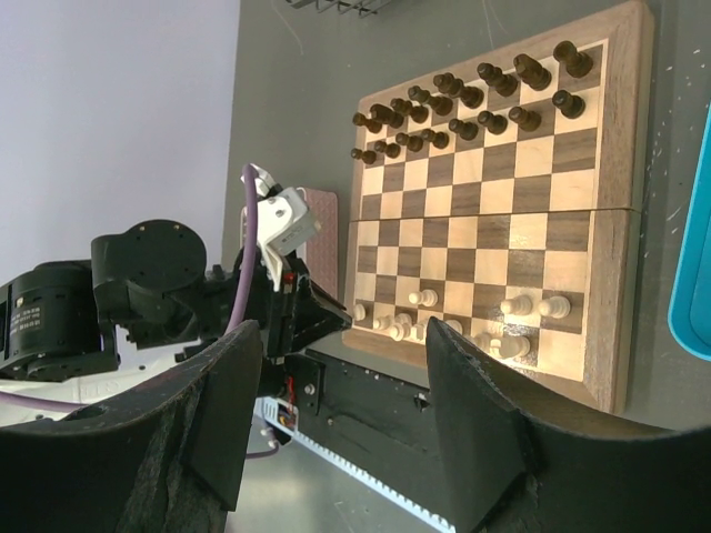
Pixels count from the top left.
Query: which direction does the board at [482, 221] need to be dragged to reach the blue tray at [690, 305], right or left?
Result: Right.
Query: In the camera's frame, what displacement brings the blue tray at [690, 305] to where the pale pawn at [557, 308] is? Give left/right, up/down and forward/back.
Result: Left by 0.071 m; down by 0.004 m; forward by 0.031 m.
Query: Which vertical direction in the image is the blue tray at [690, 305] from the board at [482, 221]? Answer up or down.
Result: Down.
